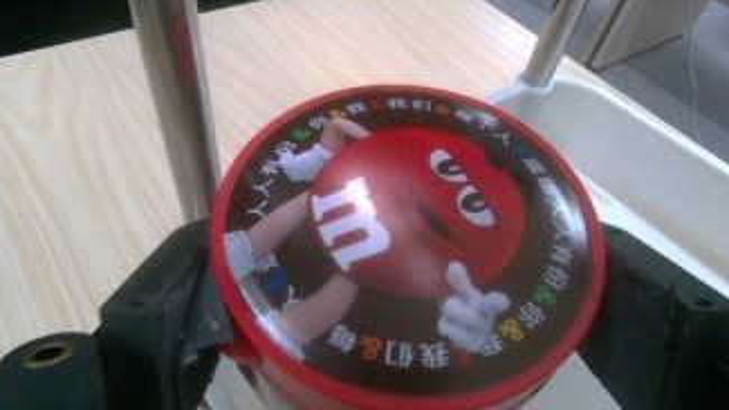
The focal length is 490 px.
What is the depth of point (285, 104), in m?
0.31
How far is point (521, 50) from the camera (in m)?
0.38
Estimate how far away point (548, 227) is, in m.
0.08
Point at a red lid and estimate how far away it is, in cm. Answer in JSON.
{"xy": [407, 247], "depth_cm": 7.8}
